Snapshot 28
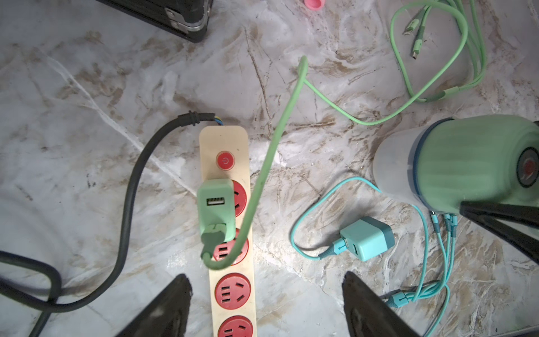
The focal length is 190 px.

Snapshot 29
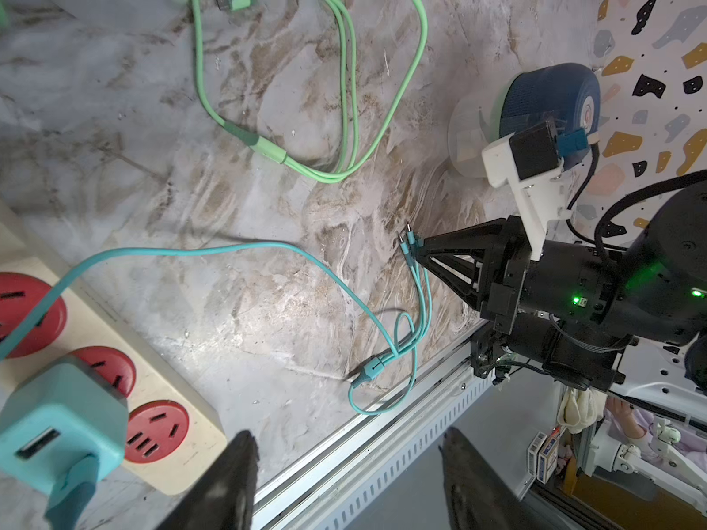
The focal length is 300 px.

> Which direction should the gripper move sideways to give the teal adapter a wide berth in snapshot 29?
right
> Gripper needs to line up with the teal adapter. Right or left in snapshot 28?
right
